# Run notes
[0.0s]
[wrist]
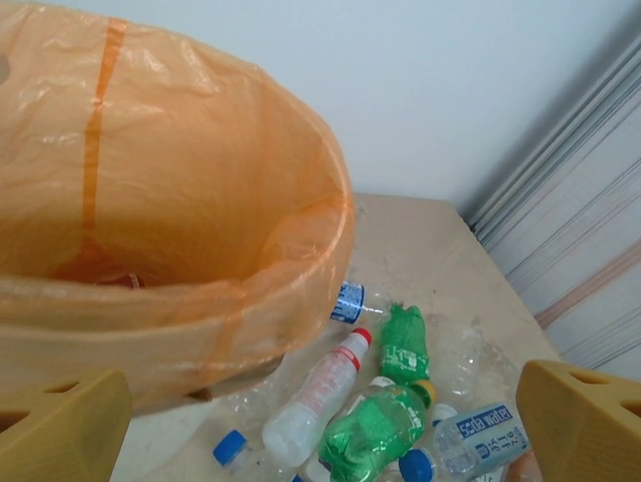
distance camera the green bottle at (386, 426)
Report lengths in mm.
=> 374
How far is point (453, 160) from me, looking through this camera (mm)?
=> 843
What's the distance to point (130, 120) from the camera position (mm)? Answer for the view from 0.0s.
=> 332
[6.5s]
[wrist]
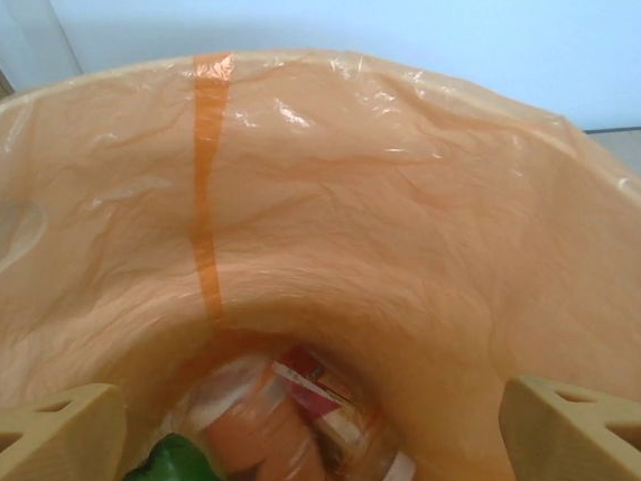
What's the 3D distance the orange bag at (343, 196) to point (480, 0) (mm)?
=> 294
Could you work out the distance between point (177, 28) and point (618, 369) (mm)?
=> 369
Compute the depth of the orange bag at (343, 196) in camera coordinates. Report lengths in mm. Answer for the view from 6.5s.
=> 190
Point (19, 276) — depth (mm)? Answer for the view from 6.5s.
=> 155
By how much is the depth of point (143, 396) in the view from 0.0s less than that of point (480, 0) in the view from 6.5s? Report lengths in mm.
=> 211
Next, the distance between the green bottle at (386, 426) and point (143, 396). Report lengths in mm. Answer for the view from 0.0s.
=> 277
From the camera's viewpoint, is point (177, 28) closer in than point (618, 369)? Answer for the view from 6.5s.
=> no
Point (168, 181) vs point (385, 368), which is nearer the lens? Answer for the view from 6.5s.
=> point (168, 181)
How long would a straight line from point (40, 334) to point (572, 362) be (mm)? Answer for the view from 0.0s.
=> 889
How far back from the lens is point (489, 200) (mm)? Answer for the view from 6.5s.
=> 160
